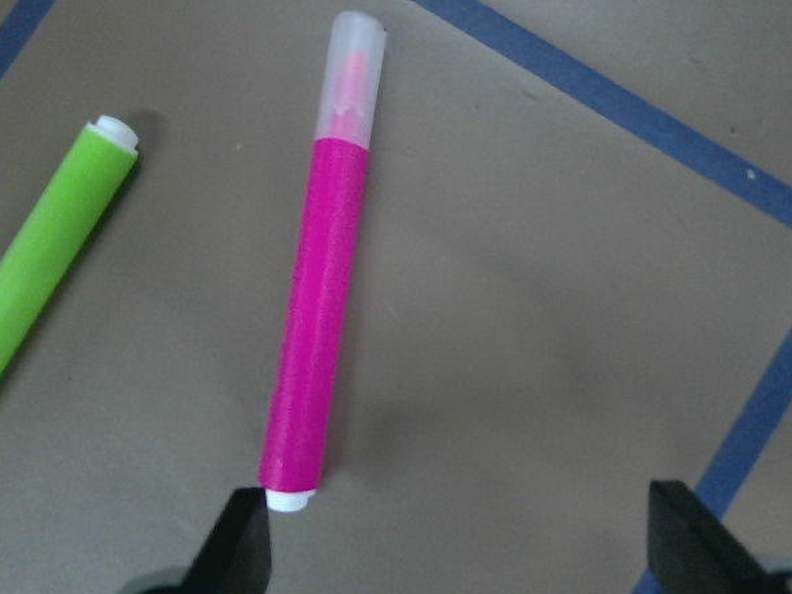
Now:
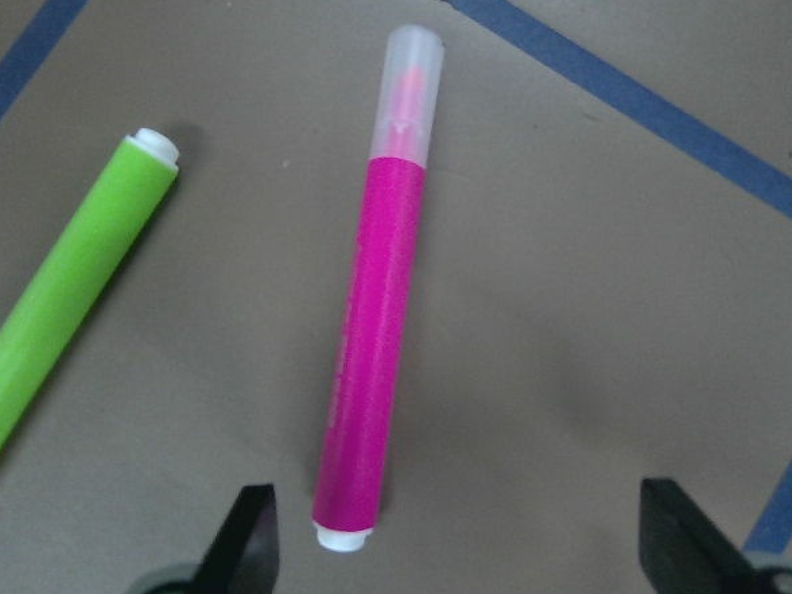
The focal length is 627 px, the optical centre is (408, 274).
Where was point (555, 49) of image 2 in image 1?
[498, 30]
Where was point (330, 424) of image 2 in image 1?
[275, 392]
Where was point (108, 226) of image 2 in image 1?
[70, 208]
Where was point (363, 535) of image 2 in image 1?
[305, 496]
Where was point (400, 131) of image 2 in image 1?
[341, 114]
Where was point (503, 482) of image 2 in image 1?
[442, 449]
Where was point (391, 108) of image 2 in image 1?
[333, 92]
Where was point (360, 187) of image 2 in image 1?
[308, 169]
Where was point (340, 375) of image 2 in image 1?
[284, 346]
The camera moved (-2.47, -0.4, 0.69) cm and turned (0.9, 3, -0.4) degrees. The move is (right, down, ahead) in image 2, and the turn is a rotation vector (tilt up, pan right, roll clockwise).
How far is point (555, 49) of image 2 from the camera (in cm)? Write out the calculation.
Match in image 1: (498, 30)
Lens distortion: small
Without the rotation = (498, 30) rotated by (-0.9, -3, 0.4) degrees = (466, 43)
Disparity in x = 466 - 555 = -89 px
Pixels from centre = 466 - 408 = 58 px
Depth = (focal length * move right - pixels from centre * move ahead) / disparity = (627 * (-2.47) - 58 * 0.69) / (-89) = (-1548.69 - 40.02) / (-89) = -1588.71 / (-89) = 17.9 cm
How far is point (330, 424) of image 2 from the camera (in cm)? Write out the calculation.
Match in image 1: (275, 392)
Lens distortion: small
Without the rotation = (275, 392) rotated by (-0.9, -3, 0.4) degrees = (239, 403)
Disparity in x = 239 - 330 = -91 px
Pixels from centre = 239 - 408 = -169 px
Depth = (focal length * move right - pixels from centre * move ahead) / disparity = (627 * (-2.47) - (-169) * 0.69) / (-91) = (-1548.69 - (-116.61)) / (-91) = -1432.08 / (-91) = 15.7 cm
